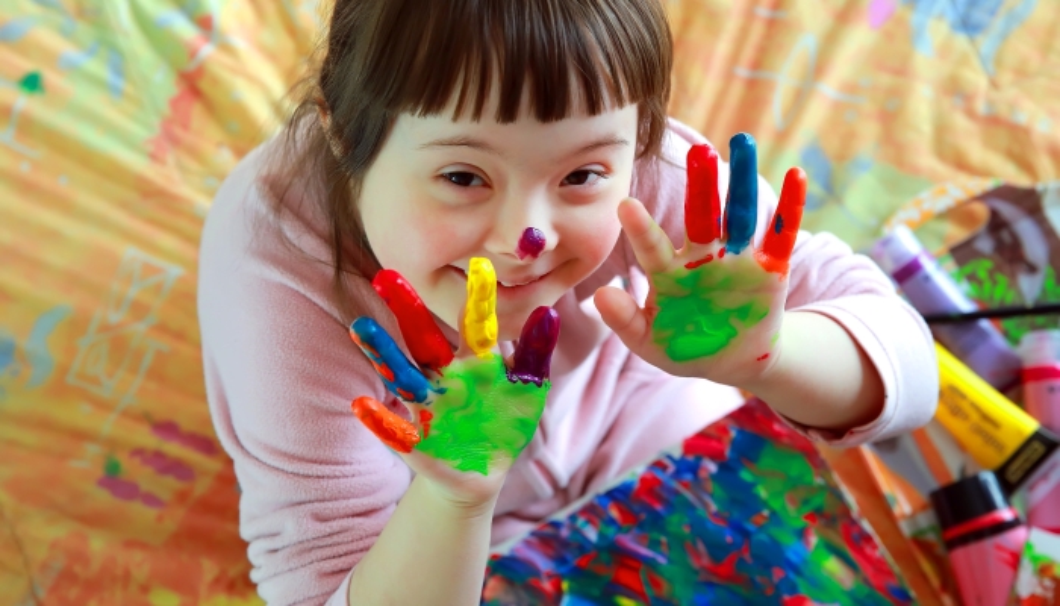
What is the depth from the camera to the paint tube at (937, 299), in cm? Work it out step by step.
Edges: (882, 236), (1013, 385)
Real size across the line of sight ≈ 23.9 cm
Size in the image = √((1013 − 882)² + (385 − 236)²) = 198 px
Focal length ≈ 880 px
Depth = focal length × real size / size in the image = 880 × 23.9 / 198 = 106.2 cm
